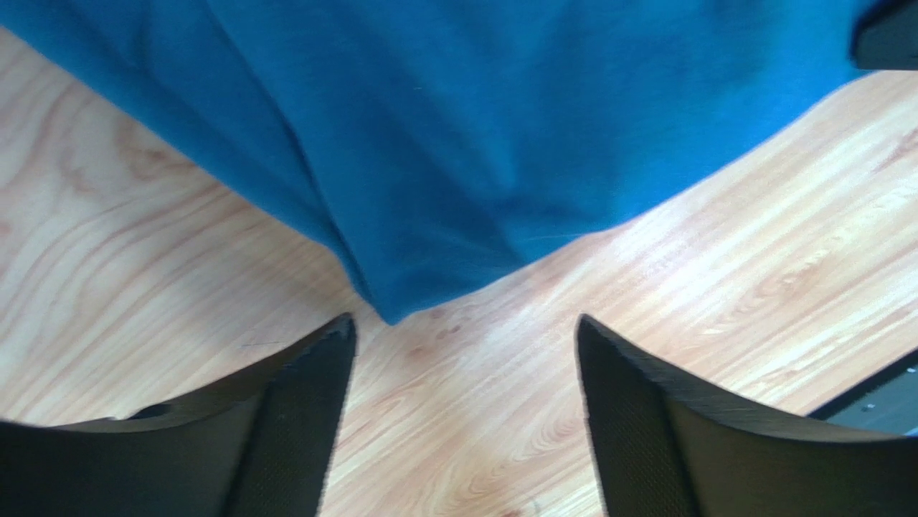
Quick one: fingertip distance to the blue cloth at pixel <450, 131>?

I estimate 6.1cm.

